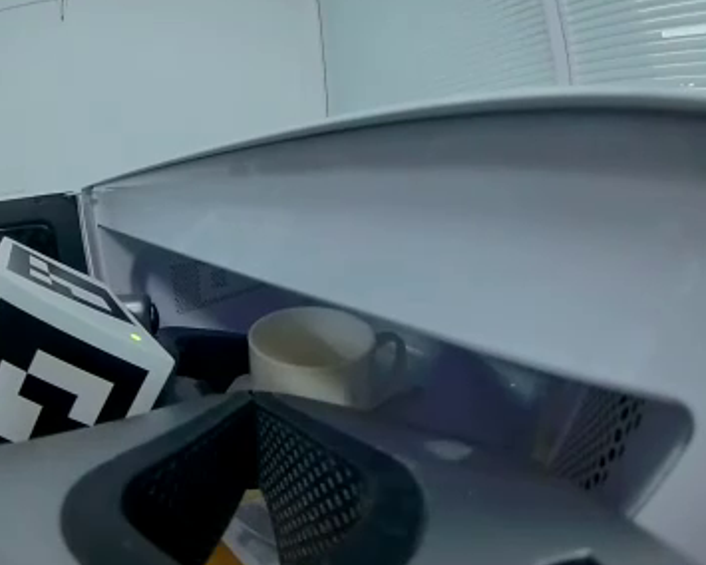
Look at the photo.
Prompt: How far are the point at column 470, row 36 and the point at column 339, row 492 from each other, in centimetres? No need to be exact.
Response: Approximately 107 cm.

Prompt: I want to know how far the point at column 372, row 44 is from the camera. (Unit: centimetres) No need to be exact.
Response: Looks like 107 cm.

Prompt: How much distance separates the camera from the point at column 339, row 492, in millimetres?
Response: The camera is 74 mm from the point at column 339, row 492.

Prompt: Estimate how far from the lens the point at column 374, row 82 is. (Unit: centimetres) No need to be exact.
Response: 113 cm.

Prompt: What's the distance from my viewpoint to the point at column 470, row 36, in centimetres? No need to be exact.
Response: 74 cm, roughly.

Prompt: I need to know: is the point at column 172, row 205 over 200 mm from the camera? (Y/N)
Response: N.

